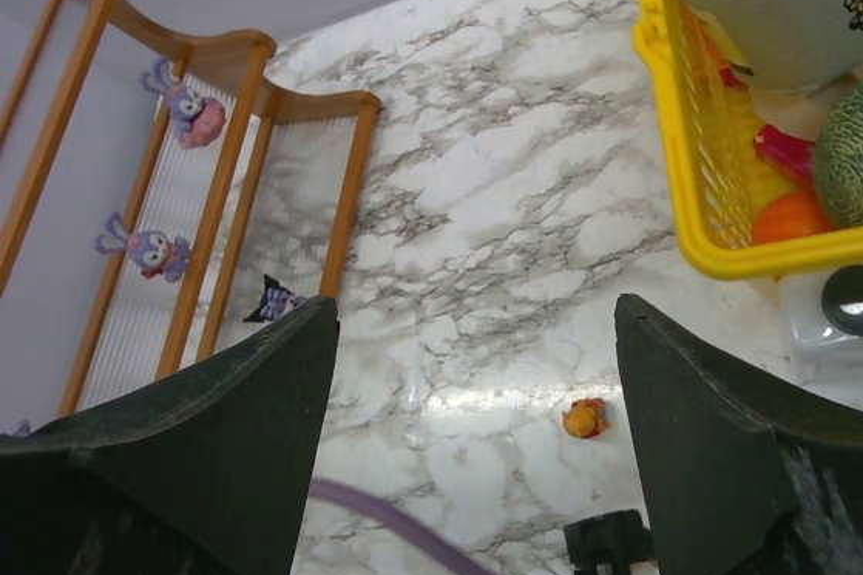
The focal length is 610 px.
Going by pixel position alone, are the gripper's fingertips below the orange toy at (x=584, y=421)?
No

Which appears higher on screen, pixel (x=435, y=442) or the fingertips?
The fingertips

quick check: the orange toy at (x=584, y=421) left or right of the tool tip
Right

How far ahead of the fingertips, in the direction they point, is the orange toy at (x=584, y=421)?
~109 mm

